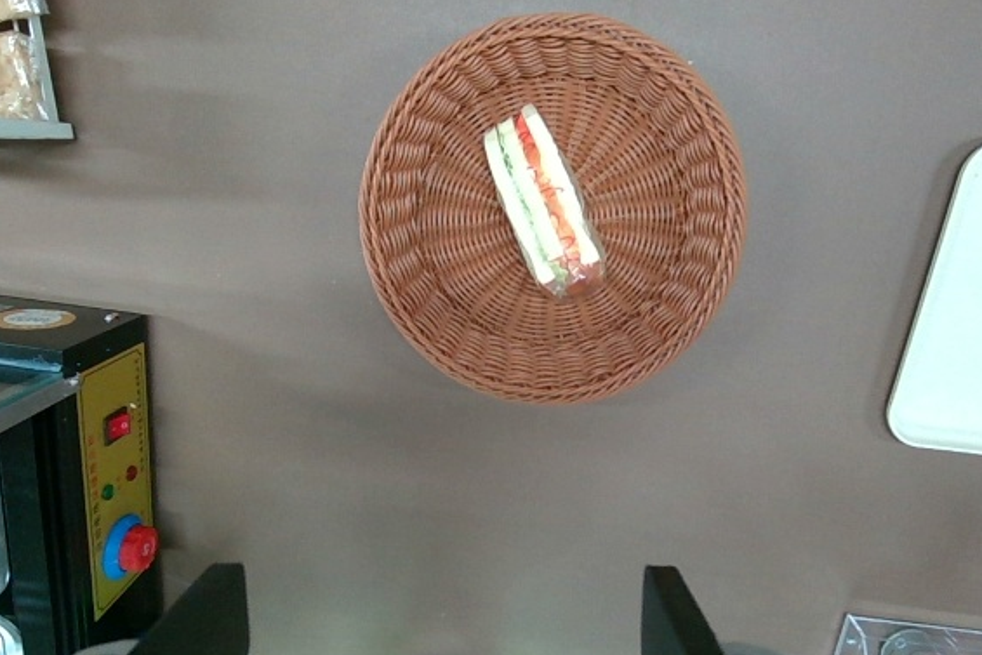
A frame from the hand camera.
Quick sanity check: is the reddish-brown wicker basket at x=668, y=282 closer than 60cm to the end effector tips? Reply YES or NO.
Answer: YES.
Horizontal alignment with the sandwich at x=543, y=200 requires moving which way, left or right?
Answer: Right.
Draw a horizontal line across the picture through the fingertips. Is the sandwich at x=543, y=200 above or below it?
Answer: Above.
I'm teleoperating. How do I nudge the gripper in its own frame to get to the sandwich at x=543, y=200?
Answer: 4.3cm to the right / 10.9cm up / 31.1cm forward.
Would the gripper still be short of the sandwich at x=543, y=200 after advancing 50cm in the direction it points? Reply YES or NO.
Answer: NO.
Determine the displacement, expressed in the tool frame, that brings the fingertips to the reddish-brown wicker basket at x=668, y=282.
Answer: 15.3cm to the right / 5.0cm up / 40.5cm forward.
